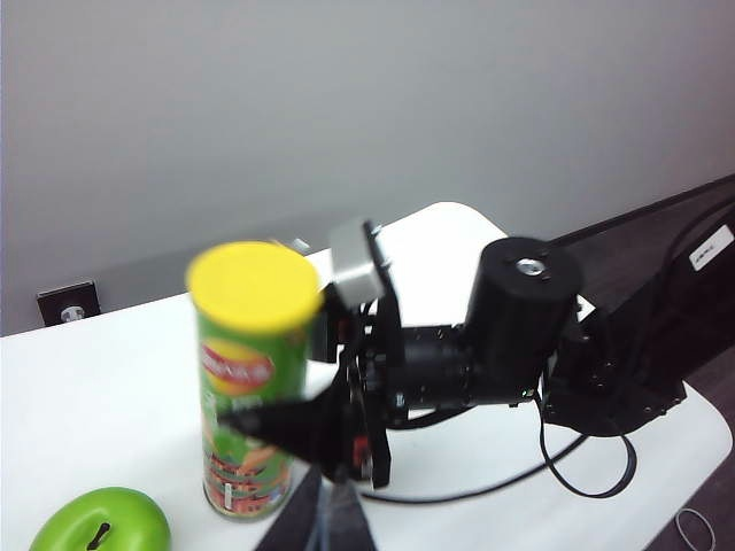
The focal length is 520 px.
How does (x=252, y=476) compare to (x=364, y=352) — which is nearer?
(x=364, y=352)

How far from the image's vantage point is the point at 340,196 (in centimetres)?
107.6

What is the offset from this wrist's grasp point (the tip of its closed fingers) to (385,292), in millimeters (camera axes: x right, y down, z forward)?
(14, -29, 195)

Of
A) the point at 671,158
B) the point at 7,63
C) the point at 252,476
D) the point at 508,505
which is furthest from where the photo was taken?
the point at 671,158

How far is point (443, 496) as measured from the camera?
435mm

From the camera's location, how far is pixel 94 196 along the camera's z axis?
2.560ft

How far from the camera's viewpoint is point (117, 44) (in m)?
0.663

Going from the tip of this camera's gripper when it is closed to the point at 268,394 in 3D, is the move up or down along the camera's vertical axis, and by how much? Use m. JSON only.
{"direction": "down", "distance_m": 0.030}

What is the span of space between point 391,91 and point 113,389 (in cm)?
72.3

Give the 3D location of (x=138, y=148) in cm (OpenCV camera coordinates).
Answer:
(-35.0, -18.8, 76.8)

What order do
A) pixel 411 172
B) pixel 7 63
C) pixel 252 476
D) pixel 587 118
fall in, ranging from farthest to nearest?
pixel 587 118
pixel 411 172
pixel 7 63
pixel 252 476

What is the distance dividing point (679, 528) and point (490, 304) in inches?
48.30

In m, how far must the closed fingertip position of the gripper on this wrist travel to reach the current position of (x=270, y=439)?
0.218

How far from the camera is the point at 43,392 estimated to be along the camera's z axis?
43.9 centimetres

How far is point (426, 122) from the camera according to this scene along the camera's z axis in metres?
1.070

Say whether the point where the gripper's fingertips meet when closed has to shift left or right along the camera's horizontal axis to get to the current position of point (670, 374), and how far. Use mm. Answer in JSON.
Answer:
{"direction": "right", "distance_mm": 172}

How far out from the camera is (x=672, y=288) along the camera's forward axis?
0.898ft

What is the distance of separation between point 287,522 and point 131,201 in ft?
2.753

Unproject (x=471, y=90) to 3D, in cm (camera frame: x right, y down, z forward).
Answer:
(19.4, -38.5, 107.8)

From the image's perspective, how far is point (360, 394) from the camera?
11.78 inches

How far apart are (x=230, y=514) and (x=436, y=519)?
0.161 m

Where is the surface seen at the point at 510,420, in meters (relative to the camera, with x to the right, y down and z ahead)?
(0.128, 0.138, 0.502)

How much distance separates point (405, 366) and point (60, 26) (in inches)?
23.92

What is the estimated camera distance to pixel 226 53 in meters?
0.750

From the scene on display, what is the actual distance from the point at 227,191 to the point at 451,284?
0.476 m

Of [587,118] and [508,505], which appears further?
[587,118]

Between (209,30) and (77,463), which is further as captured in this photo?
(209,30)
